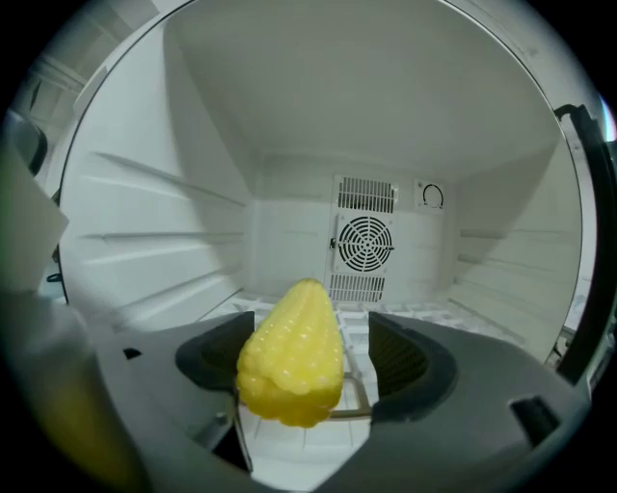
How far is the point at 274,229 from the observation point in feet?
0.67

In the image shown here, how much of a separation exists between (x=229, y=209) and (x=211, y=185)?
0.04 meters

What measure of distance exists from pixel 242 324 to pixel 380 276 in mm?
191

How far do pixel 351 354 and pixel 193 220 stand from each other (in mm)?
165

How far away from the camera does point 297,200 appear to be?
0.20 m

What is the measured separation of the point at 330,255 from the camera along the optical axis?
20.4 centimetres

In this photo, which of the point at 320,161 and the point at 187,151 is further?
the point at 320,161

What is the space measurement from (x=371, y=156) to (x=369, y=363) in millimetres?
241

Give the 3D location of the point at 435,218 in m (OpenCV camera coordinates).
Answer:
(0.207, -0.043, 0.193)

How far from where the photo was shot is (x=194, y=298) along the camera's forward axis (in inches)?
4.13

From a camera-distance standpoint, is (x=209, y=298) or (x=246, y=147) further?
(x=246, y=147)

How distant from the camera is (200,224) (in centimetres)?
10.9

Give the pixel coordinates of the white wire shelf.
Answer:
(423, 309)

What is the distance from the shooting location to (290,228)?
20.4 centimetres

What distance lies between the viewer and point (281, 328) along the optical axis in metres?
0.08

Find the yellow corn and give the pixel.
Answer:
(291, 355)

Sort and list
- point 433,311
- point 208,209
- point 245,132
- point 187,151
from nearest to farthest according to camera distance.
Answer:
point 187,151
point 208,209
point 245,132
point 433,311

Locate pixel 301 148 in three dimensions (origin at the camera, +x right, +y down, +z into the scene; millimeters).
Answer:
(-11, -137, 186)

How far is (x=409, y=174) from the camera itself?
19.1 cm
